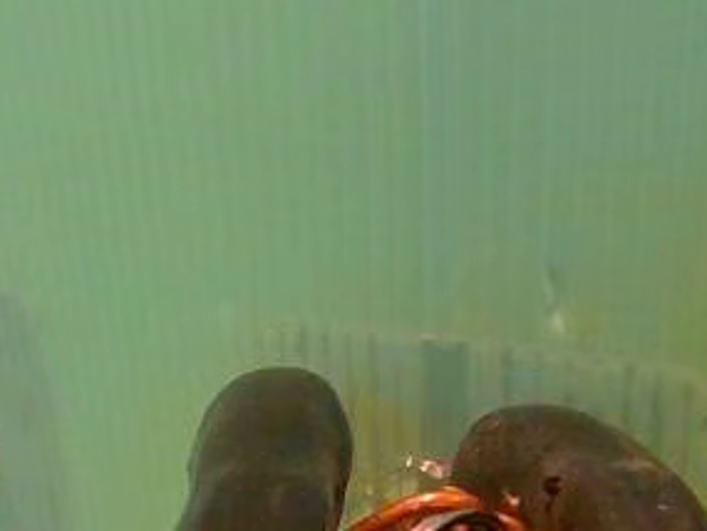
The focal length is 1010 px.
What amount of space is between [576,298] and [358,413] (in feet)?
0.107

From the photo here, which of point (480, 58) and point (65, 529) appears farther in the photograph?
point (65, 529)

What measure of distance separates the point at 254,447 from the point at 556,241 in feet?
0.126

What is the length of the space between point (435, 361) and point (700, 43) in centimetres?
4.4

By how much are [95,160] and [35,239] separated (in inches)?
0.69

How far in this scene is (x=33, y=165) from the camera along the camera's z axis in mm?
136

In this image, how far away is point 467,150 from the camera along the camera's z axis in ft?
0.352

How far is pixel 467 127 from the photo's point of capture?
0.350ft

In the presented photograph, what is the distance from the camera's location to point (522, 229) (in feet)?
0.351

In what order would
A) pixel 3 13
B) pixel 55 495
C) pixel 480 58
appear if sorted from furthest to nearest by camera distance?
pixel 55 495 > pixel 3 13 > pixel 480 58

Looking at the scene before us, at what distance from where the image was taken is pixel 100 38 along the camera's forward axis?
0.409 feet

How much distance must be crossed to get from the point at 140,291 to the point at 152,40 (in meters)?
0.033

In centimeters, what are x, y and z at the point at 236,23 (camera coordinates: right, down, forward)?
(-1.3, -2.7, 11.5)

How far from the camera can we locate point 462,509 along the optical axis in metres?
0.100

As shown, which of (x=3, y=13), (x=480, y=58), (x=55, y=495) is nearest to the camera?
(x=480, y=58)

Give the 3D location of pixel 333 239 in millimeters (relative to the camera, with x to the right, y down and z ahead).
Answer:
(-2, -3, 118)

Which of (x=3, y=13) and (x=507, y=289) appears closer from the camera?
(x=507, y=289)

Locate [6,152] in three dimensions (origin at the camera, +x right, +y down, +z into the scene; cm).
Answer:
(-4.8, -1.5, 13.8)

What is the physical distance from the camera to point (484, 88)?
0.343 ft

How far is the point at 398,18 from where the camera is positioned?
10.6cm

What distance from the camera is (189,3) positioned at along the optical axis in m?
0.118

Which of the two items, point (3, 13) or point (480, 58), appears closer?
point (480, 58)

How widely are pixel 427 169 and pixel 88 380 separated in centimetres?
6.4
